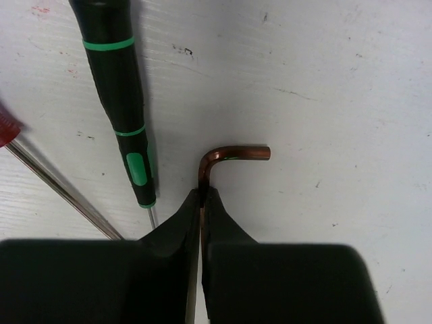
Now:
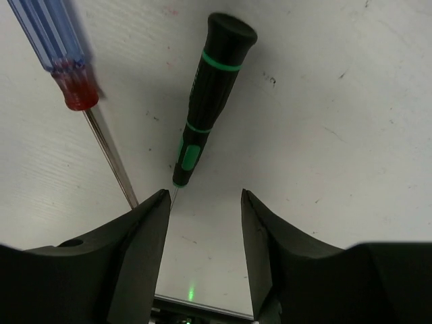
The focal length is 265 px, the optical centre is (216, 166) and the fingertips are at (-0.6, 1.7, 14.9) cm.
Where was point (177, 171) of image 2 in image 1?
[136, 190]
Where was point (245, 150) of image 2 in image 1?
[202, 144]
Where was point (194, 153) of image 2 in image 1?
[139, 163]
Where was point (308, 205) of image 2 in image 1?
[308, 193]
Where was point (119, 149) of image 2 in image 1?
[74, 182]
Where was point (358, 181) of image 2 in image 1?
[357, 146]
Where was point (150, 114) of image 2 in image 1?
[83, 134]
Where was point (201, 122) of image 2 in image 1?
[122, 124]
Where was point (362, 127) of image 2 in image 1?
[325, 74]
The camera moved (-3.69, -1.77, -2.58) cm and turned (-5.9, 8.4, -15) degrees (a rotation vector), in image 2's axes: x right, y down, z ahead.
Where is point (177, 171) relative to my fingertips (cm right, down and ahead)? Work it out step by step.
Match in image 1: (136, 190)
Lens distortion: small
With the camera's turn undone = (136, 190) rotated by (5.9, -8.4, 15) degrees = (92, 135)
Shift in x = 92 - 177 = -85 px
Pixels from centre = 92 - 216 = -124 px
Depth = (focal length * move right - pixels from centre * move ahead) / shift = (265 * (-3.69) - (-124) * (-2.58)) / (-85) = (-977.85 - 319.92) / (-85) = -1297.77 / (-85) = 15.3 cm
Right of the camera = (x - centre x) * depth / focal length = (177 - 216) * 15.3 / 265 = -2.3 cm
Down from the camera = (y - centre y) * depth / focal length = (171 - 166) * 15.3 / 265 = 0.3 cm
Offset = (right, down, depth) - fingertips = (-2.3, 0.3, 15.3) - (-0.6, 1.7, 14.9) = (-1.7, -1.4, 0.4) cm
Between the fingers? maybe
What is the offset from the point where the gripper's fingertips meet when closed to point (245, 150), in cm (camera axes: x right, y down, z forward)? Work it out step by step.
Match in image 1: (202, 144)
Lens distortion: small
With the camera's turn undone = (202, 144) rotated by (5.9, -8.4, 15) degrees = (172, 108)
Shift in x = 172 - 245 = -73 px
Pixels from centre = 172 - 216 = -44 px
Depth = (focal length * move right - pixels from centre * move ahead) / shift = (265 * (-3.69) - (-44) * (-2.58)) / (-73) = (-977.85 - 113.52) / (-73) = -1091.37 / (-73) = 15.0 cm
Right of the camera = (x - centre x) * depth / focal length = (245 - 216) * 15.0 / 265 = 1.6 cm
Down from the camera = (y - centre y) * depth / focal length = (150 - 166) * 15.0 / 265 = -0.9 cm
Offset = (right, down, depth) - fingertips = (1.6, -0.9, 15.0) - (-0.6, 1.7, 14.9) = (2.2, -2.6, 0.1) cm
Between the fingers? no
